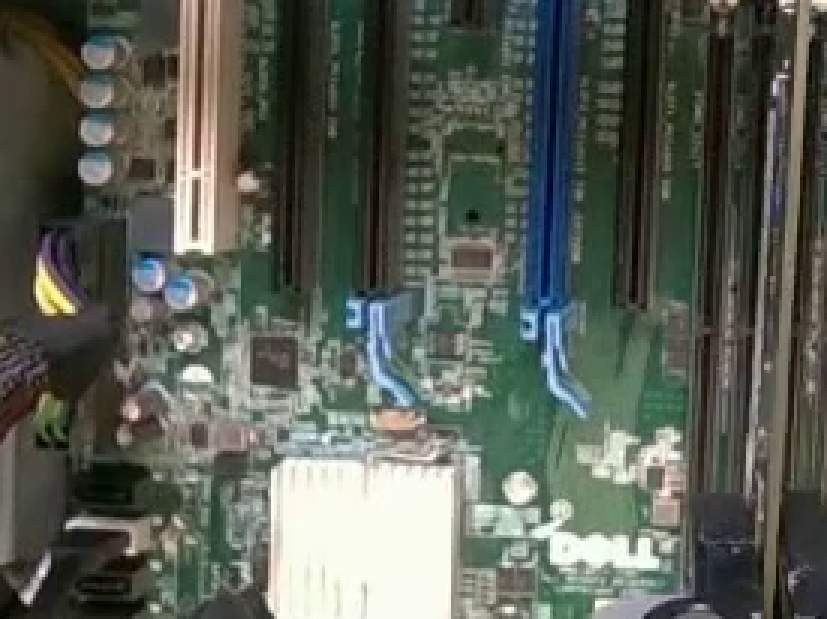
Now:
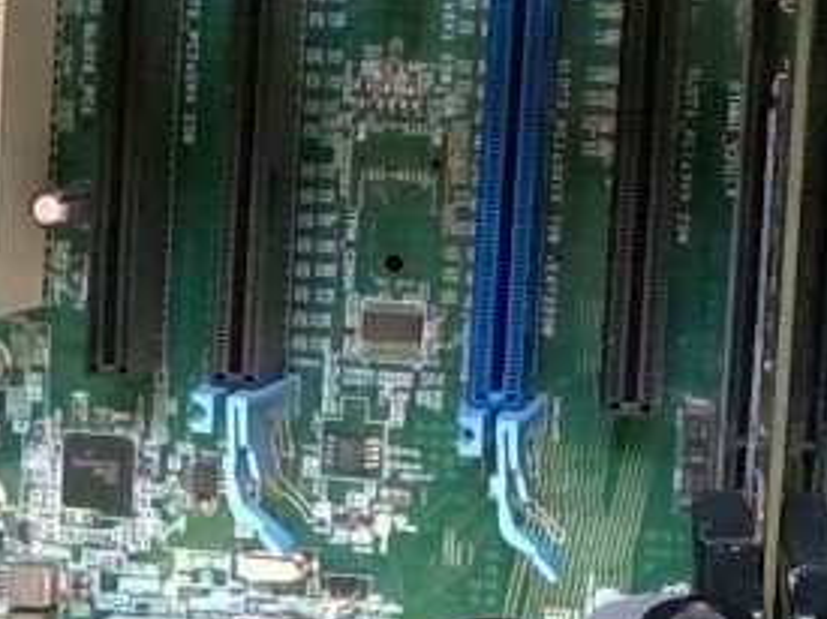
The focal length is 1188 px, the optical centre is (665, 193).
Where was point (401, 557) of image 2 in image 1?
[480, 413]
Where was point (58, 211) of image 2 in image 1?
[254, 184]
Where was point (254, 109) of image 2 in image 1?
[381, 115]
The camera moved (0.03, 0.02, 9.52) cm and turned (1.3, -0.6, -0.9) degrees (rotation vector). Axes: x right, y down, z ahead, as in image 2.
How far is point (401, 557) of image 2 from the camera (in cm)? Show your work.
Match in image 1: (480, 413)
Lens distortion: small
With the camera's turn undone = (480, 413) rotated by (-1.3, 0.6, 0.9) degrees = (488, 438)
Disparity in y = 438 − 557 = -119 px
Pixels from centre = 438 − 193 = 245 px
Depth = (focal length × move down − pixels from centre × move ahead) ÷ disparity = (1188 × 0.02 − 245 × 9.52) ÷ (-119) = (23.76 − 2332.4) ÷ (-119) = -2308.64 ÷ (-119) = 19.4 cm
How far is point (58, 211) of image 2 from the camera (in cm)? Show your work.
Match in image 1: (254, 184)
Lens distortion: small
With the camera's turn undone = (254, 184) rotated by (-1.3, 0.6, 0.9) degrees = (268, 205)
Disparity in x = 268 − 58 = 210 px
Pixels from centre = 268 − 665 = -397 px
Depth = (focal length × move right − pixels from centre × move ahead) ÷ disparity = (1188 × 0.03 − (-397) × 9.52) ÷ 210 = (35.64 − (-3779.44)) ÷ 210 = 3815.08 ÷ 210 = 18.2 cm
